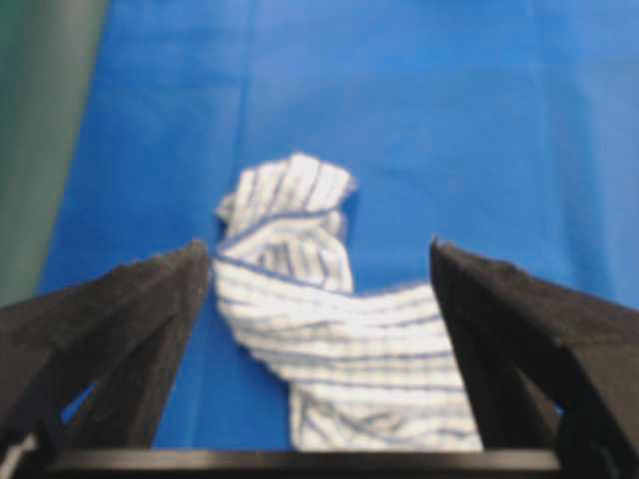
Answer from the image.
**Question:** Give the depth of the surface at [109, 108] relative to the camera.
**Answer:** 24.3 inches

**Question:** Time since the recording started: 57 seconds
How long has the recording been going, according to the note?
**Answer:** The recording has been going for 57 seconds.

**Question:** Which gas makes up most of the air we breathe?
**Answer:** Nitrogen

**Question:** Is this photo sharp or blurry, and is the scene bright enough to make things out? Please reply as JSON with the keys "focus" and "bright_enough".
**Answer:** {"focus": "blurry", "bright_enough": true}

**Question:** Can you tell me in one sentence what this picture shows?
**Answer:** A crumpled striped cloth lies on a blue surface, with two dark gripper fingers reaching in from the bottom corners.

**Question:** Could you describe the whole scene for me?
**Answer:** A rumpled white and greyish striped cloth with a blue edge lies on a blue surface that has visible crease lines. Two dark gripper fingers come in from the lower left and lower right, on either side of part of the cloth. A grey-green band runs along the upper left edge of the view.

